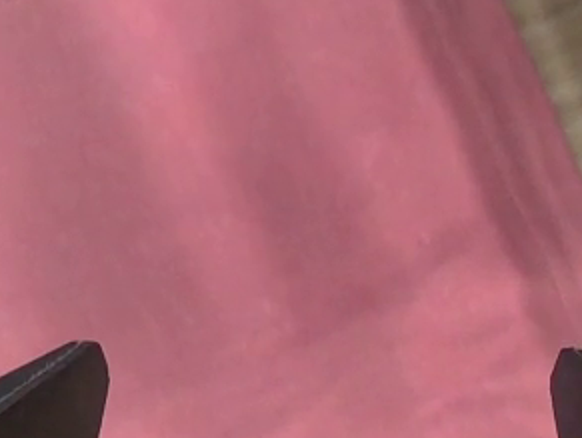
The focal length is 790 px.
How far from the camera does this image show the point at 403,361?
0.231m

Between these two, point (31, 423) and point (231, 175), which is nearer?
point (31, 423)

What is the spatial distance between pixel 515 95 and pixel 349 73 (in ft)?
0.161

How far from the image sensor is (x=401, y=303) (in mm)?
230

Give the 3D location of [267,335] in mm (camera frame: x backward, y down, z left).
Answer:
(-230, 34, 7)

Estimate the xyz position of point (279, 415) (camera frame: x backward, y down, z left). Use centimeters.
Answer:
(-23.1, 5.9, 0.3)

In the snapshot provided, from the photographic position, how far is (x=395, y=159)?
0.752ft

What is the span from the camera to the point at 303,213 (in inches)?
9.03

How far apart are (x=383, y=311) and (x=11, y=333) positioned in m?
0.109

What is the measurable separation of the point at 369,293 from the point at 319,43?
0.074m

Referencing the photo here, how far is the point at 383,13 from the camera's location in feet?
0.748

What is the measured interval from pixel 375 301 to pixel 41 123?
0.108 meters

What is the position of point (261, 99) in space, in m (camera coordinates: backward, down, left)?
(-0.229, -0.034, 0.008)

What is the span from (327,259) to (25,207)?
0.088m

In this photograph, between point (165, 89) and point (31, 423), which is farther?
point (165, 89)

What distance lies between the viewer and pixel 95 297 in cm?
23.0

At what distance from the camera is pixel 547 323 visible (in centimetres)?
23.0

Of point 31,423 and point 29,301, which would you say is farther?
point 29,301

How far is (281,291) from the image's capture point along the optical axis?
23.0 cm

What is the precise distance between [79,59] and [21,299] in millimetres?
71

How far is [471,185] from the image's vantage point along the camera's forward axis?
22.9 centimetres
